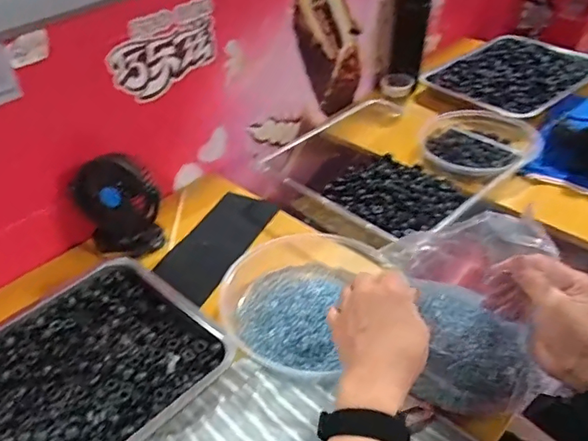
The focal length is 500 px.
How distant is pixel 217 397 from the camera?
21.20 inches

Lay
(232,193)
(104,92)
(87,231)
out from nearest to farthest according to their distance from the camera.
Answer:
(104,92)
(87,231)
(232,193)

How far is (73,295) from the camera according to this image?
63.0 centimetres

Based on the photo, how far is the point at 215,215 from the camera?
763 millimetres

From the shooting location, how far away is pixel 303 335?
567mm

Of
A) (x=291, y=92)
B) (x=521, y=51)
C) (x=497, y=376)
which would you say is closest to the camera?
(x=497, y=376)

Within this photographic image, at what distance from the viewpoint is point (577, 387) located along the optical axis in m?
0.465

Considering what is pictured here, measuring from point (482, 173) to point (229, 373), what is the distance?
1.949 ft

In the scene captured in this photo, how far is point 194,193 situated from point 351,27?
1.598 feet

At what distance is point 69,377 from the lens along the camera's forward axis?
54.8cm

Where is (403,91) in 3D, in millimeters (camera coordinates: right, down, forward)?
(231, -272, 1128)

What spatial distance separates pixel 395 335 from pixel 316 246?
0.310 metres

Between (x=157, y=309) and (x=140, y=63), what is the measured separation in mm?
346

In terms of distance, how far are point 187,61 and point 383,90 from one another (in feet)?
1.650

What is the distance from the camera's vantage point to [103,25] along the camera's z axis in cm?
65.3

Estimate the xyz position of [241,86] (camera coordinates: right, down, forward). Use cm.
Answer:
(-9.4, -22.9, 88.8)

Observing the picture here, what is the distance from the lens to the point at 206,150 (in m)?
0.882

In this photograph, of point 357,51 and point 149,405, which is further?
point 357,51

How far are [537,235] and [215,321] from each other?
343mm

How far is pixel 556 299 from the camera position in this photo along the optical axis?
0.459m

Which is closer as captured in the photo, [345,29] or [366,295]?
[366,295]

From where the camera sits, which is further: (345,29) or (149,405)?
(345,29)

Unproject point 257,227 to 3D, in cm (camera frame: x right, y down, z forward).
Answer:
(-5.9, 1.1, 77.6)
